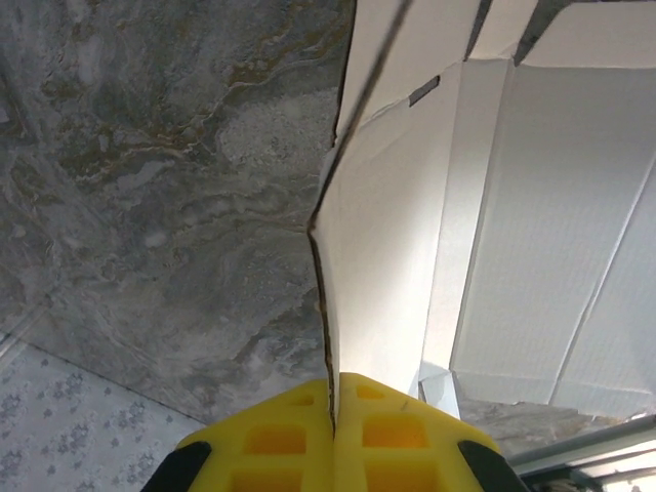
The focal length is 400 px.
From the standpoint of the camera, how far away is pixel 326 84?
0.219m

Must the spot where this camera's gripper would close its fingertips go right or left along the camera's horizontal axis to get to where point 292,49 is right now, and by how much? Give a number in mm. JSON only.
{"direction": "left", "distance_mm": 21}

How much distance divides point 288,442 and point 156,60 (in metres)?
0.242

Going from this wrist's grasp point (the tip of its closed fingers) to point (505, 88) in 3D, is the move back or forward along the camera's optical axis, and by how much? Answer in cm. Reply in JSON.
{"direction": "forward", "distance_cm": 8.5}

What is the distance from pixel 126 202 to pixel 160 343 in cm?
24.6

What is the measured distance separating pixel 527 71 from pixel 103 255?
1.319 ft

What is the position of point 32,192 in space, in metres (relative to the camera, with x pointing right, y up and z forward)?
(-0.273, 0.050, 0.364)

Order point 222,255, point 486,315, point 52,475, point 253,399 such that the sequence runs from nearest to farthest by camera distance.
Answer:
point 486,315 → point 222,255 → point 253,399 → point 52,475

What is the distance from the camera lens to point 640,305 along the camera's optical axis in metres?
0.230

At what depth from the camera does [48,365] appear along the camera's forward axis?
0.681 m

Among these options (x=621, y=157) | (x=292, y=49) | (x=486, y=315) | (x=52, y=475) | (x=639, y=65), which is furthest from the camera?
(x=52, y=475)

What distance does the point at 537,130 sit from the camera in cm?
18.6

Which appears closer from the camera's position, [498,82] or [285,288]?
[498,82]

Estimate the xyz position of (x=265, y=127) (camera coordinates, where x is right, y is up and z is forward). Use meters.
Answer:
(-0.039, 0.074, 0.249)

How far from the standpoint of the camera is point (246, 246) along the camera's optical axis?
333 mm

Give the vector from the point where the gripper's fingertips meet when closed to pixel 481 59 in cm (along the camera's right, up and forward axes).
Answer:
(6.5, 11.7, 7.9)

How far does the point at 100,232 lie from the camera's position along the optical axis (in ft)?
1.237

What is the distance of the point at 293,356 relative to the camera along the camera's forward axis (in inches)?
17.25

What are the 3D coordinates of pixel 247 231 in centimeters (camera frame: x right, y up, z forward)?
(-6.5, 1.2, 32.0)

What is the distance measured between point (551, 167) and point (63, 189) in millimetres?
377

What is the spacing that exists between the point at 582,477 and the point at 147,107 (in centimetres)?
57.1

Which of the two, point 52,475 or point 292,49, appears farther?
point 52,475

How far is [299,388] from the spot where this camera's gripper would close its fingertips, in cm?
1.3

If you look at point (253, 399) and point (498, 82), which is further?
point (253, 399)

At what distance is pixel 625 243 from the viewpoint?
20.9 cm

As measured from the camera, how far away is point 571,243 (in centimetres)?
21.4

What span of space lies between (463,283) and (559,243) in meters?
0.055
